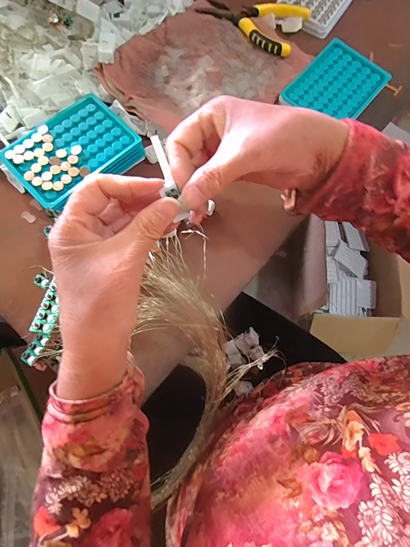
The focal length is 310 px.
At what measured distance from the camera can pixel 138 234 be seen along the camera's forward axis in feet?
0.641

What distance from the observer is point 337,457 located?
21.1 cm

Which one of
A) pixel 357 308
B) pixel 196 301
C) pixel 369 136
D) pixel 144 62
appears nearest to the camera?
pixel 369 136

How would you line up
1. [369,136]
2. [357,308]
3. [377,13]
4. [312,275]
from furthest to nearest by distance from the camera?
[357,308] → [312,275] → [377,13] → [369,136]

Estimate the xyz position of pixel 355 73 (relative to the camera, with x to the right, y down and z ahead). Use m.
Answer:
(0.203, -0.269, 0.412)

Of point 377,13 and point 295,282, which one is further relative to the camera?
point 295,282

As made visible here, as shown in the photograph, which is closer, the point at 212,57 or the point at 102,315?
the point at 102,315

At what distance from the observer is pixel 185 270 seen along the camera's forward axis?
32.6 cm

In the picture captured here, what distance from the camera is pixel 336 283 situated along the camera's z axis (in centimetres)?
103.9

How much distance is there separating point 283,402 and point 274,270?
83.9cm

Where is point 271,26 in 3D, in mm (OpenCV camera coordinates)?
(96, -353, 436)

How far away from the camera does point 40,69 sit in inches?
14.35

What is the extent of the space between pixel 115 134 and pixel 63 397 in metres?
0.295

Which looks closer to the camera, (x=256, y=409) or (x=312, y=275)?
(x=256, y=409)

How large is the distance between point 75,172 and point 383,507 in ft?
1.240

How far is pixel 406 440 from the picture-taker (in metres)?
0.200

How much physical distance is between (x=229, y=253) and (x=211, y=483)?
22.5 cm

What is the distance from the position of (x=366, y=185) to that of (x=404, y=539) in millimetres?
207

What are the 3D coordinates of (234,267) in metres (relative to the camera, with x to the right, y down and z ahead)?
(0.035, -0.007, 0.357)

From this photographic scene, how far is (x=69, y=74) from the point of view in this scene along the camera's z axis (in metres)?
0.380

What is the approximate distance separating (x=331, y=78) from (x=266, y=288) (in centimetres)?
77.3

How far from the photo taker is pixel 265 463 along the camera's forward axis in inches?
9.67

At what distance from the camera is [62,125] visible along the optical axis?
364 millimetres
